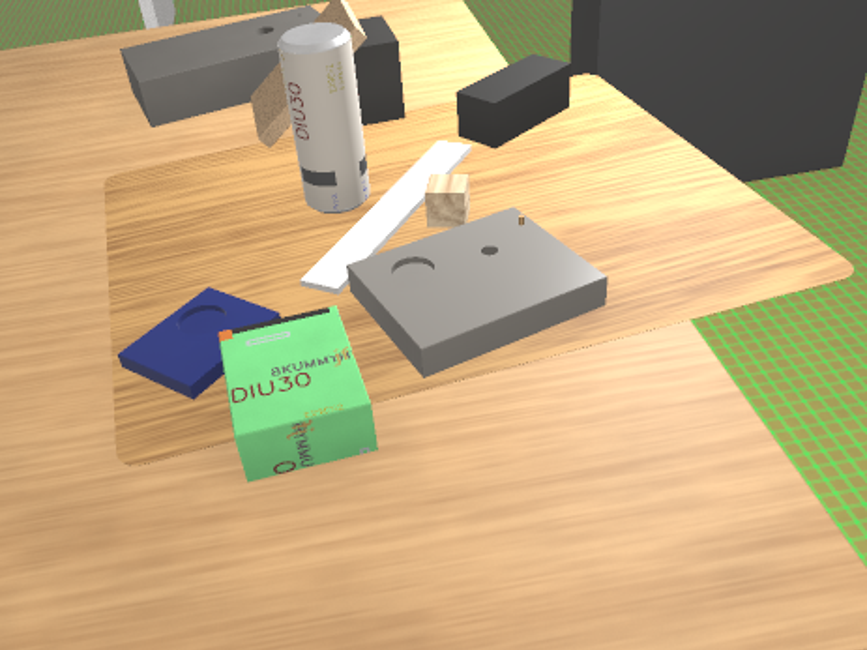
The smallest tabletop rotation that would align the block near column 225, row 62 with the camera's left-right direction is 25°.
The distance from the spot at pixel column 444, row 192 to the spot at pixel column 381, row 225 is 0.06 meters.
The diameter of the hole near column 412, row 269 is 0.03 meters.
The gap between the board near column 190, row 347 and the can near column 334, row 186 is 0.13 meters.
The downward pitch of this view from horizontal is 37°.
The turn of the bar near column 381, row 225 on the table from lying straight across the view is 64°.
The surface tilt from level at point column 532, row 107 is 90°.
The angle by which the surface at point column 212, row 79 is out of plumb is 0°.
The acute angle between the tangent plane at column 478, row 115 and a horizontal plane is 90°.
